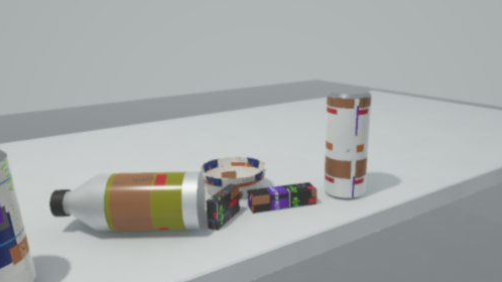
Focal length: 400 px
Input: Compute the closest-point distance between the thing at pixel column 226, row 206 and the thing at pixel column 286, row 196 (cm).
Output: approx. 1.3cm
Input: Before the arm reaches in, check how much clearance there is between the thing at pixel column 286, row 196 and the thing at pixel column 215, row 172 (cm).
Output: approx. 1.4cm
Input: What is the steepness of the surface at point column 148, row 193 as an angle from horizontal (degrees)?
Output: approx. 52°
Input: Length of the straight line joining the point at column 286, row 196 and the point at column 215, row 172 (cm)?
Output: approx. 13.4cm
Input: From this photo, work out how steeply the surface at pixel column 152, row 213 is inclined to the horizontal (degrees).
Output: approx. 89°
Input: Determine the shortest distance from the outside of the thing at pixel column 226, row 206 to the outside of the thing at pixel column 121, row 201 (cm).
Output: approx. 0.6cm
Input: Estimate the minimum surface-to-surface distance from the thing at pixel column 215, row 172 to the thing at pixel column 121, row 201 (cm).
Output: approx. 3.3cm
